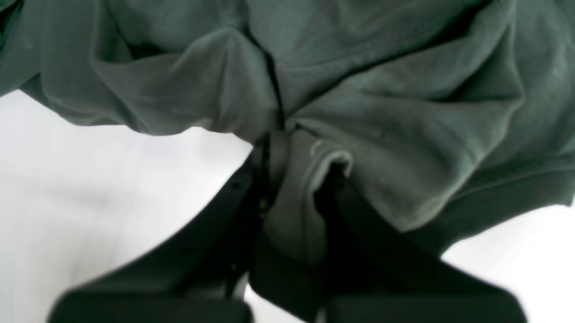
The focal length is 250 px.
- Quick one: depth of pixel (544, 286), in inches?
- ~6.7 in
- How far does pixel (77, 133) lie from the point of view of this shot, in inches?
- ~6.8 in
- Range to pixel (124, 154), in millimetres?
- ~174 mm
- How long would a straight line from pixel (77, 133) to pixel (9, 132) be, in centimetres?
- ~5.1 cm
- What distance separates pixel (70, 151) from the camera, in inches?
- ~6.9 in
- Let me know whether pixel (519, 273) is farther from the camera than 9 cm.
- yes
